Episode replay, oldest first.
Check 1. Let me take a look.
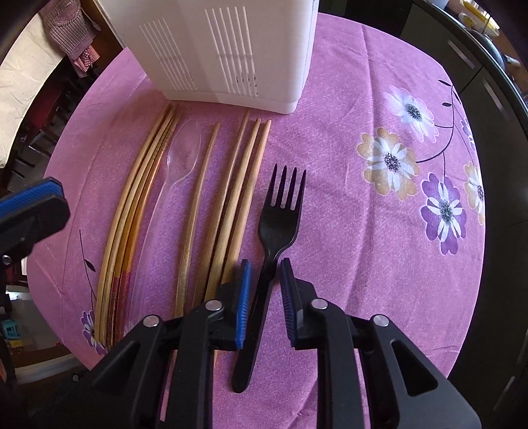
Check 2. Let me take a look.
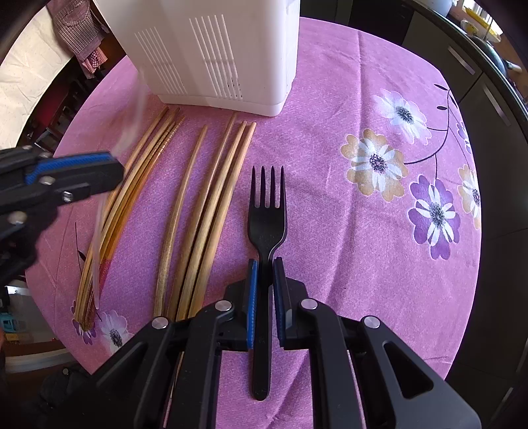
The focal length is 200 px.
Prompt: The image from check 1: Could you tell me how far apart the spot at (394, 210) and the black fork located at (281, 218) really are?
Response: 0.087m.

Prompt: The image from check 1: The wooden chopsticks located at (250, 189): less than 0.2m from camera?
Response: Yes.

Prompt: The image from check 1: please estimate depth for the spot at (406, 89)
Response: 0.154m.

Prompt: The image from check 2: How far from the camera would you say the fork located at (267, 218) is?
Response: 0.133m.

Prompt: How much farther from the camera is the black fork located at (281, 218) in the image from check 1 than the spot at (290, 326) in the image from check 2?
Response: 0.062m.

